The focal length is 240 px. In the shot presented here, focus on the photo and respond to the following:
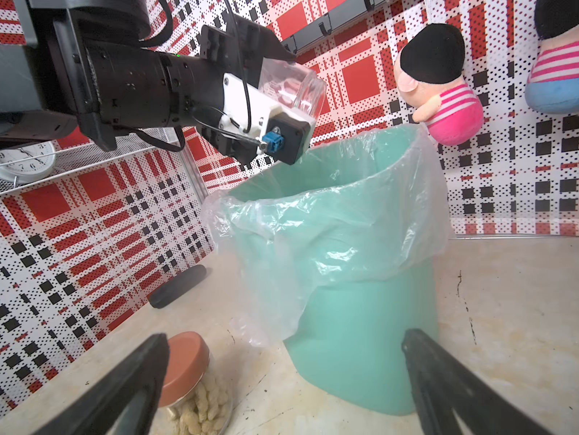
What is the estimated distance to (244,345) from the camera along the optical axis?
0.441m

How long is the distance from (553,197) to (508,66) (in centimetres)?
23.4

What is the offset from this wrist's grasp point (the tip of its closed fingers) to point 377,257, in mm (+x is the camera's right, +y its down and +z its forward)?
(72, -20, 100)

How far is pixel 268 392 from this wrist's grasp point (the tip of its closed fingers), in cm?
31.3

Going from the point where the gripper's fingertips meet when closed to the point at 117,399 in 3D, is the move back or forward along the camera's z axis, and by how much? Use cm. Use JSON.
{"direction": "back", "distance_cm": 2.8}

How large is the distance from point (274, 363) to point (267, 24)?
2.140ft

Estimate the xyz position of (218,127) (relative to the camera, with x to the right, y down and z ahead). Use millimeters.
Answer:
(-66, -79, 226)

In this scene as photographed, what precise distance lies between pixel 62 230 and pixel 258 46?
0.696m

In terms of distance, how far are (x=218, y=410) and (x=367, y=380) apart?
196 mm

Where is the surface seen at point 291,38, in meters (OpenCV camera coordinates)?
(0.005, -0.348, 0.503)

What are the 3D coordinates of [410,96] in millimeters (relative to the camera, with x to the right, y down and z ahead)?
(197, -184, 399)

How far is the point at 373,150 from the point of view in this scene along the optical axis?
348 millimetres

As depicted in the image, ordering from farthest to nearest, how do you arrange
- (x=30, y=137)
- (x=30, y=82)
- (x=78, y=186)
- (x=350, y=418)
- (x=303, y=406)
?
(x=78, y=186) → (x=303, y=406) → (x=350, y=418) → (x=30, y=137) → (x=30, y=82)

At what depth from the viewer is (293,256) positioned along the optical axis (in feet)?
0.709

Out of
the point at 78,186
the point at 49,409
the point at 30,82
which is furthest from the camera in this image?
the point at 78,186

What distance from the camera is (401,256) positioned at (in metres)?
0.199

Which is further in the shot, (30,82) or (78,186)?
(78,186)

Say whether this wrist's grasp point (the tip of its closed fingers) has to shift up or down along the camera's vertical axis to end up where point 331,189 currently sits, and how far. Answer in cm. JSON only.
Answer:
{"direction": "up", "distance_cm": 6.8}

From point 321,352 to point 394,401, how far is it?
0.089 m

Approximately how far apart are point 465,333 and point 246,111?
1.241ft

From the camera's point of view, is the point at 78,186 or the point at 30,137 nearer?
the point at 30,137

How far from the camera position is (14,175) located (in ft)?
1.596

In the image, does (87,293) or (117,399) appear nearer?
(117,399)

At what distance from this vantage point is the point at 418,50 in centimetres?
37.4

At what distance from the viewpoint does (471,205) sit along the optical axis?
1.719ft

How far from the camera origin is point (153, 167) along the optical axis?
2.619 ft

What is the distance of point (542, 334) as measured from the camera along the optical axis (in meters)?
0.302
